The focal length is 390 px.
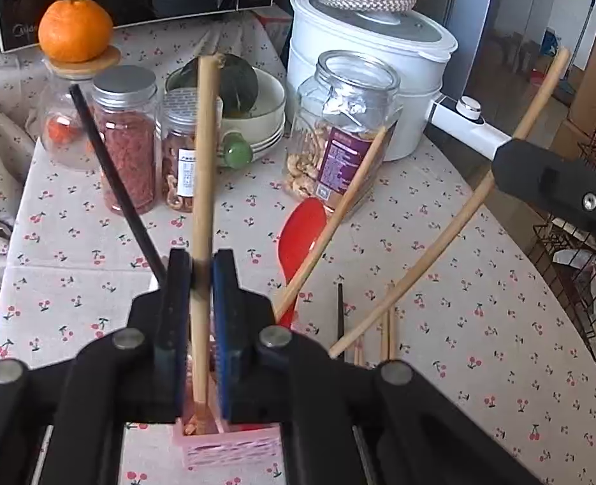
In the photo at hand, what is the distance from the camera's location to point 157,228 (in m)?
0.38

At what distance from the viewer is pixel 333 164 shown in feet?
1.29

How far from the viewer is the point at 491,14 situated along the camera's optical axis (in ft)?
1.78

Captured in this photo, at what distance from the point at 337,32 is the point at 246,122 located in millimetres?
149

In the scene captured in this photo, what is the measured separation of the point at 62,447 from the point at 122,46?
0.59m

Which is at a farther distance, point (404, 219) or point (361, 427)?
point (404, 219)

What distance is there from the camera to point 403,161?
55.7cm

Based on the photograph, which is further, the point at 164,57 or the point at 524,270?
the point at 164,57

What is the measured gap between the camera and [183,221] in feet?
1.30

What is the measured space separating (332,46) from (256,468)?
428 mm

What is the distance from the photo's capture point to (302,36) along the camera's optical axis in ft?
1.47

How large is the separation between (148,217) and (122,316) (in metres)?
0.12

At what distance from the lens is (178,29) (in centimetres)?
54.0

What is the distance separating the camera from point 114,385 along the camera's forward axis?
66 mm

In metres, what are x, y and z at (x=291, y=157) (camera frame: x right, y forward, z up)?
(-0.006, 0.442, 0.097)

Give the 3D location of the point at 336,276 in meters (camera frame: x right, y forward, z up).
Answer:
(0.039, 0.395, -0.035)

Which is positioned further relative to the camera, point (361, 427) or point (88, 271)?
point (88, 271)
